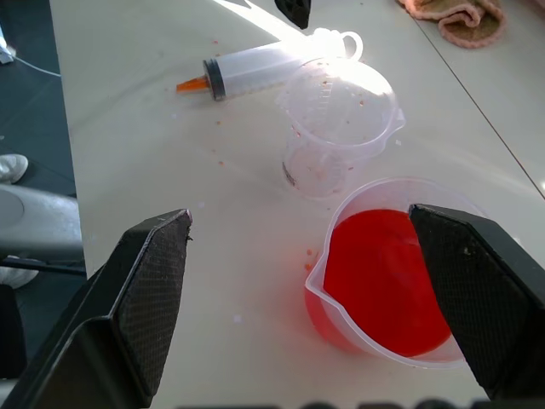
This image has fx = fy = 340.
Question: Which is the far one, the spot at pixel [151, 389] or the spot at pixel [324, 179]?
Answer: spot at pixel [324, 179]

Question: Which is the far one, the spot at pixel [105, 116] or the spot at pixel [151, 229]?
Answer: spot at pixel [105, 116]

Question: Which is the far one, the spot at pixel [236, 24] or the spot at pixel [206, 205]?
Answer: spot at pixel [236, 24]

Question: What's the camera depth reading for the spot at pixel [458, 319] in cm? Round it.
Answer: 8

Question: dist the spot at pixel [324, 179] to the spot at pixel [206, 205] in cm? Round it.
Answer: 10

Question: So how far is the spot at pixel [151, 229] from the spot at pixel [458, 319] in cm? Round it.
Answer: 7

